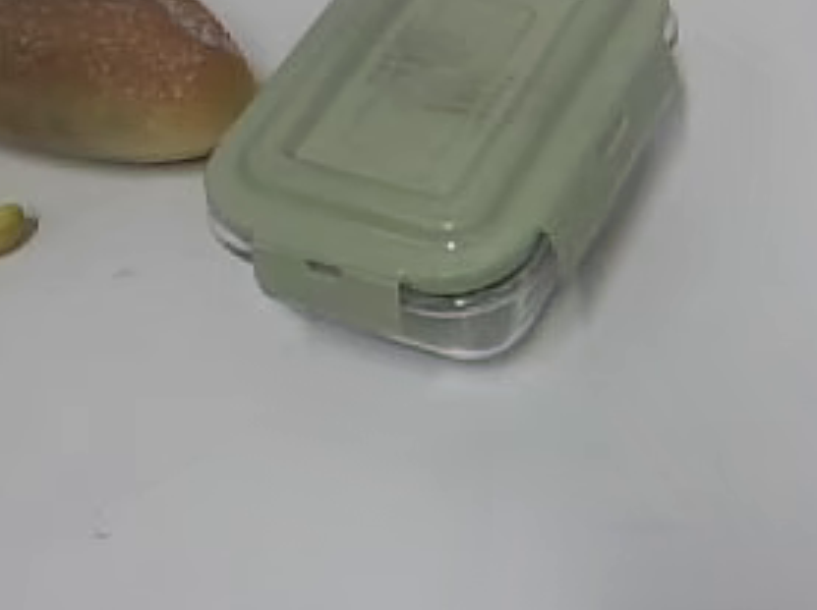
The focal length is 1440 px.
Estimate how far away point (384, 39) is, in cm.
43.3
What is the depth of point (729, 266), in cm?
45.0
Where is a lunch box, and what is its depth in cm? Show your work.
Position in the image: (446, 131)
Opposite edges: (314, 25), (601, 237)
Apparent span = √((601 − 314)² + (237 − 25)²) = 357 px
Physical span ≈ 11.0 cm
Distance from the camera = focal length × physical span ÷ apparent span = 1440 × 11.0 ÷ 357 = 44.4 cm
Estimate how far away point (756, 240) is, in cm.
45.5
